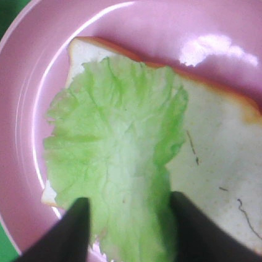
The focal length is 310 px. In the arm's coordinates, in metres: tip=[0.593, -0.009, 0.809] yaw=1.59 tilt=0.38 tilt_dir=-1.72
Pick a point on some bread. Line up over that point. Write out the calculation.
Bread: at (235, 179)
Spot straight below the gripper: (163, 160)
Error right in the picture ~ 0.039 m
Error up in the picture ~ 0.005 m, ignoring height (the point only appears below the landing spot because of the viewpoint)
Picture right, in the arm's axes = (cos(yaw), sin(yaw)) = (cos(1.59), sin(1.59)) = (-0.019, 1.000)
Picture up, in the arm's axes = (-sin(yaw), cos(yaw)) = (-1.000, -0.019)
Move = error right * picture right + error up * picture up = 0.039 * (-0.019, 1.000) + 0.005 * (-1.000, -0.019) = (-0.006, 0.039) m
Goal = tip + move = (0.593, -0.009) + (-0.006, 0.039) = (0.587, 0.030) m
Distance to move = sqrt((-0.006)**2 + 0.039**2) = 0.039 m
Lined up already (within 0.02 m)? 0.039 >= 0.02, so no
